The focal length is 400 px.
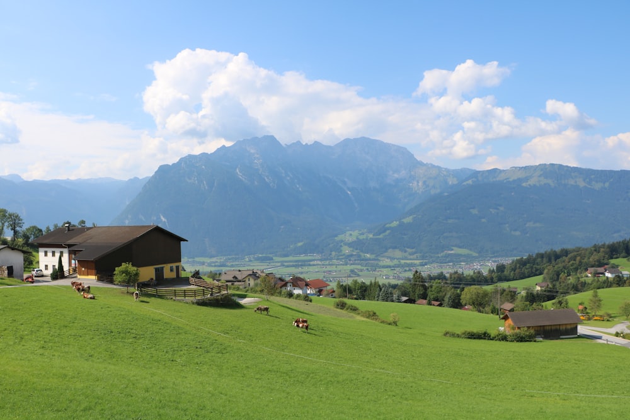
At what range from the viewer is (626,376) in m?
37.1

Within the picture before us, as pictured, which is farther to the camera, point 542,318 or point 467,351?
point 542,318

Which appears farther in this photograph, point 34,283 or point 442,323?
point 442,323

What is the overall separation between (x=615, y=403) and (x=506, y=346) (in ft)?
87.6

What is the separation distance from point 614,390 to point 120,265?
53.7 m

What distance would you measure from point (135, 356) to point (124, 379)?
4518mm

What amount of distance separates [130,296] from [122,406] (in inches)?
1071

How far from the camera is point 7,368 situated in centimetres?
1908

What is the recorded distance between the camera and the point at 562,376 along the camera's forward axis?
35250mm

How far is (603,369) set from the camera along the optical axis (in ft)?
131

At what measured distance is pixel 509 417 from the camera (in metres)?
23.0

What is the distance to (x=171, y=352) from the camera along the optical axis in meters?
26.7

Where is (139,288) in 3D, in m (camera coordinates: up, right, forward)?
(-9.06, -20.36, 46.16)

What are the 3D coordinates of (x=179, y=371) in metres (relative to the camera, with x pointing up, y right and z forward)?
(-9.69, -8.12, 23.89)

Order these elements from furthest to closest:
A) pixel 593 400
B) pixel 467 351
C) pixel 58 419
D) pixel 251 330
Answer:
pixel 467 351 > pixel 251 330 > pixel 593 400 > pixel 58 419

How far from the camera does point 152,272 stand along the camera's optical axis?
5472cm

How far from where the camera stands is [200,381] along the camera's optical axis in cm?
2247

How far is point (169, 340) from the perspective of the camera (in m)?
28.6

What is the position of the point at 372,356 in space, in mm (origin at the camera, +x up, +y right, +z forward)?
(-12983, 5043, 35188)

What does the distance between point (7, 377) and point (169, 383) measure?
7.12m

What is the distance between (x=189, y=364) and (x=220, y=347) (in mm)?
4370

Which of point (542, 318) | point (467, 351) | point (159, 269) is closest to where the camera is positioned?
point (467, 351)

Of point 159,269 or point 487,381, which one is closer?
point 487,381
